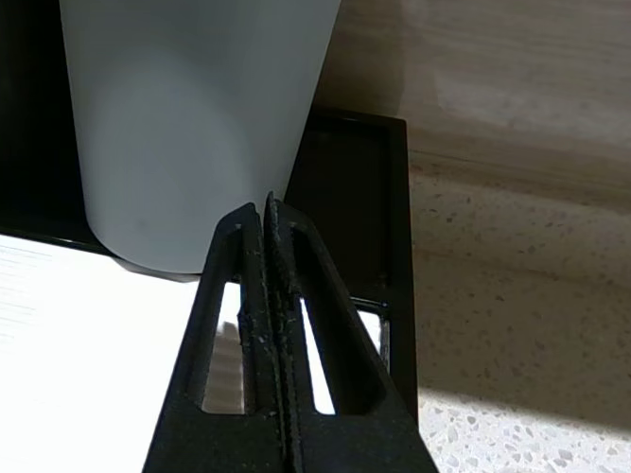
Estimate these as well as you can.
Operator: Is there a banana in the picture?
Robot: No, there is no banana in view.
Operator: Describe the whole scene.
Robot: A black two-fingered gripper reaches up from the bottom edge towards a plain grey object with a rounded base, which sits on a black tray or frame. A very bright white area fills the lower left. On the right are a light speckled surface, partly in shadow, and a plain brownish surface above it.
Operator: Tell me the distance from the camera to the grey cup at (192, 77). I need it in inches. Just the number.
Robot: 5.3
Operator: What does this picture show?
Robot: A black gripper with its fingers close together is in front of a smooth grey, cup-like object that rests on a black tray.
